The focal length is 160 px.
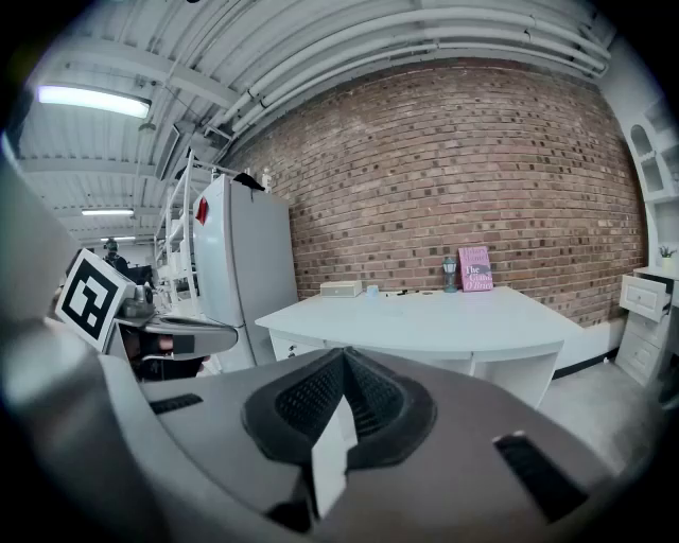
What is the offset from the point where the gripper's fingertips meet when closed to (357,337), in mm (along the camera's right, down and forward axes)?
(50, 157, 374)

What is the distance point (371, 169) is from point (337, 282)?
2.620ft

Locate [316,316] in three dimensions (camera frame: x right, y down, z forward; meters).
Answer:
(-0.121, 0.205, 0.699)

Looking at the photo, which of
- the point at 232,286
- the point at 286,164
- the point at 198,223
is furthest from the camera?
the point at 286,164

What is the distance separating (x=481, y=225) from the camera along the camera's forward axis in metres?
0.721

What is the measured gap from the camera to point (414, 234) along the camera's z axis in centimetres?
88.9

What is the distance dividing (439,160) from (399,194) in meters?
0.333

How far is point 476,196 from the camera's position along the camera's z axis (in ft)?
2.319

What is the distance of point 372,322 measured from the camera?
571 millimetres

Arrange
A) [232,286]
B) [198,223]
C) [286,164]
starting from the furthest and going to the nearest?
[286,164] → [198,223] → [232,286]

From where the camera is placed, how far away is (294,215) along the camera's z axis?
4.047 ft

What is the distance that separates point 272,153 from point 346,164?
866mm

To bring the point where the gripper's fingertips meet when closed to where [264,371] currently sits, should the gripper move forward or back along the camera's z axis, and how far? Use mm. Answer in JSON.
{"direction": "back", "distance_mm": 39}

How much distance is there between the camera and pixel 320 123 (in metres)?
1.037

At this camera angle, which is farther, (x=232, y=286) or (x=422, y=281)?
(x=422, y=281)

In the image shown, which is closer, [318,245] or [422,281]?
[422,281]

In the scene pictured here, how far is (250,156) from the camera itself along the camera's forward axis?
4.640 feet

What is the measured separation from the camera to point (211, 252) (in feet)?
2.588

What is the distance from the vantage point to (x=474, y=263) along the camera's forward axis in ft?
2.327

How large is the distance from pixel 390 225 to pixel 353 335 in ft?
2.330

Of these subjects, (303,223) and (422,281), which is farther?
(303,223)

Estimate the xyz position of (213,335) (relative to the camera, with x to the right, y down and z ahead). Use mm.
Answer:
(-132, 66, 130)

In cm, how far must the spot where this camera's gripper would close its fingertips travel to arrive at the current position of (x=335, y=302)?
77.9

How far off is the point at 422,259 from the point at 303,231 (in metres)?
0.873

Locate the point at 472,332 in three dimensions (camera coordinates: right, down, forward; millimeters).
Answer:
(377, 180, 377)

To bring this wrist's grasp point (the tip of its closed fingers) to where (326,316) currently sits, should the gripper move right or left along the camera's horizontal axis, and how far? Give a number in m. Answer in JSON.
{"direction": "left", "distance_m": 0.069}

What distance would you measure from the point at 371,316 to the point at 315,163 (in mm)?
1171
